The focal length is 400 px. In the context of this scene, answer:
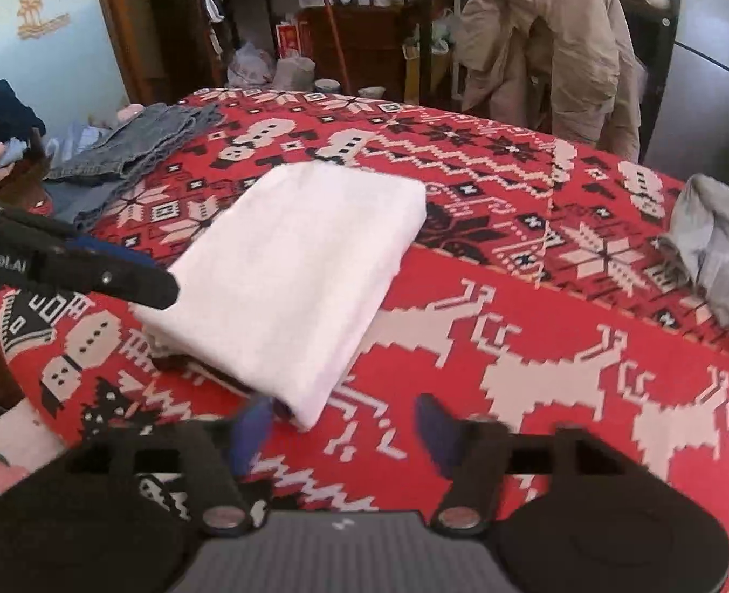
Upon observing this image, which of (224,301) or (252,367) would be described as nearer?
(252,367)

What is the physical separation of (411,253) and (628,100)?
962 millimetres

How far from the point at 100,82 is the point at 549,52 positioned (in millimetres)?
1799

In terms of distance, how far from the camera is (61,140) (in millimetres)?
1133

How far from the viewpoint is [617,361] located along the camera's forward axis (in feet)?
0.806

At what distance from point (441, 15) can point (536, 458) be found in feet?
6.313

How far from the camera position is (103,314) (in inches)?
11.57

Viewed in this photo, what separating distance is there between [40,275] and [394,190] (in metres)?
0.252

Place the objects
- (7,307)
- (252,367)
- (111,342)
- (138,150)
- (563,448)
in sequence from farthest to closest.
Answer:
(138,150)
(7,307)
(111,342)
(252,367)
(563,448)

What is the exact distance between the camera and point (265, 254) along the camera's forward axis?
0.872 feet

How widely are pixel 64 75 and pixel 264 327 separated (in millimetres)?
1812

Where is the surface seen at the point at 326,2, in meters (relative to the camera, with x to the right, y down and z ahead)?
(-0.150, -1.327, 1.444)

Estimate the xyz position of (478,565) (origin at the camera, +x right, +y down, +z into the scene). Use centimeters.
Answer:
(1.7, 3.8, 4.5)

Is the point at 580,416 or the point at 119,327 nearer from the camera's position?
the point at 580,416

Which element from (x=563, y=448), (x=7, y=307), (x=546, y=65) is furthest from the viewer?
(x=546, y=65)

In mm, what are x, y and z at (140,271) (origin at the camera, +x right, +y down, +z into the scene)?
(-97, -11, 155)

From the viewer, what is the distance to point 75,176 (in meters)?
0.422

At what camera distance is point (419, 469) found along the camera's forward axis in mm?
209

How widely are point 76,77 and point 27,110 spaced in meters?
0.419

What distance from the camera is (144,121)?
50.4 cm

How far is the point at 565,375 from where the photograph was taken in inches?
9.55

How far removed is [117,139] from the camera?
48.0 cm

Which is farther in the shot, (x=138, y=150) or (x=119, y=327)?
(x=138, y=150)
